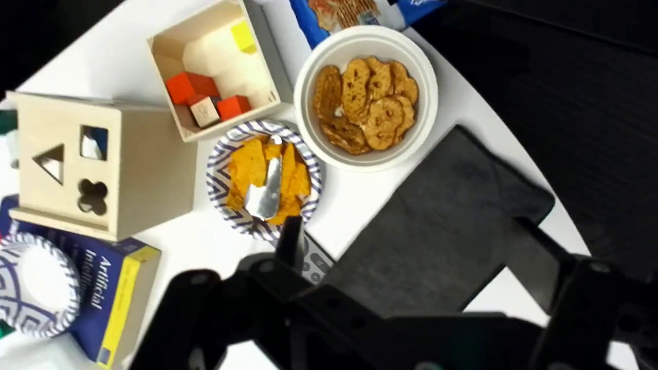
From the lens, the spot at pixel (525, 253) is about 143mm away.
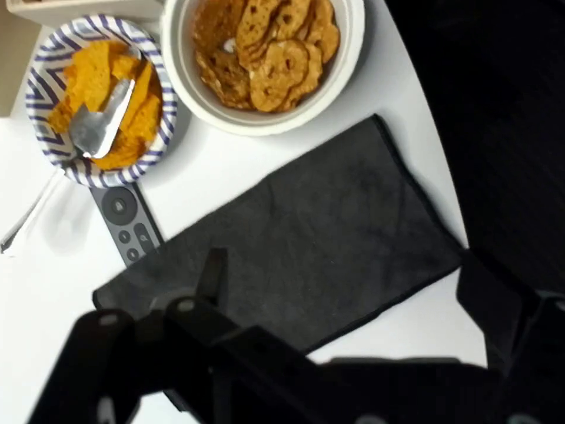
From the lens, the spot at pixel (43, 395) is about 81mm away.
